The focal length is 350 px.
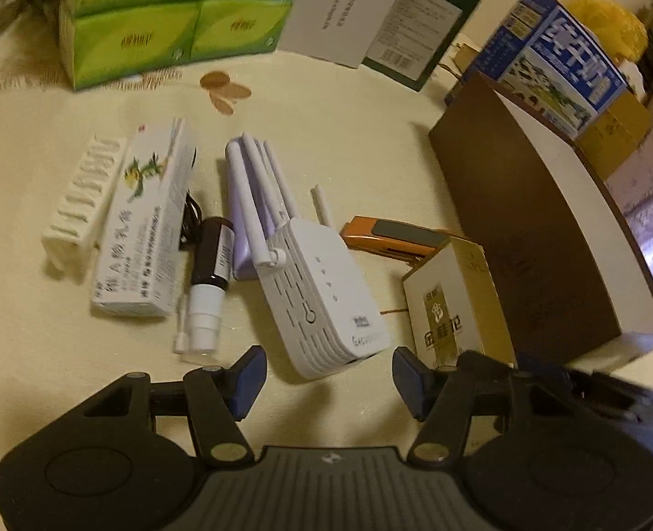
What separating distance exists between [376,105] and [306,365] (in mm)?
366

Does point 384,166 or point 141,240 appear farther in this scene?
point 384,166

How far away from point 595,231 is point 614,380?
13.65 inches

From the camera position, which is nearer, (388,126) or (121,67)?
(121,67)

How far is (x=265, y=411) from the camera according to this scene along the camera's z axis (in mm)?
177

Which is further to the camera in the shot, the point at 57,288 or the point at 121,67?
the point at 121,67

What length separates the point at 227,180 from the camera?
240 millimetres

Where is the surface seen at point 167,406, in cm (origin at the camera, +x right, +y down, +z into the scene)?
(-4.5, 4.0, 8.4)

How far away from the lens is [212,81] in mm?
316

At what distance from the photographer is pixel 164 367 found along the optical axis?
0.554 feet

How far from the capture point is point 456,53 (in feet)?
2.755

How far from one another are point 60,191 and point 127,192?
7.9cm

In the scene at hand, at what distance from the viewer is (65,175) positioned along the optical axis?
19.8cm

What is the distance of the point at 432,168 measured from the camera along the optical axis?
1.272ft

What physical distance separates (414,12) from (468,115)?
0.212m

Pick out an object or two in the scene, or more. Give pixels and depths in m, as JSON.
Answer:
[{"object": "spray bottle", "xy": [210, 280], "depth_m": 0.186}, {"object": "white clip strip", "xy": [78, 197], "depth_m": 0.154}, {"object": "medicine box", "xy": [148, 225], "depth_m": 0.168}, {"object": "white WiFi extender", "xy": [322, 294], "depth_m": 0.170}]

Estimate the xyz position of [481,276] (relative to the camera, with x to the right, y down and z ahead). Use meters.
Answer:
(0.105, 0.007, 0.218)

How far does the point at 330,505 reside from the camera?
1.85 inches
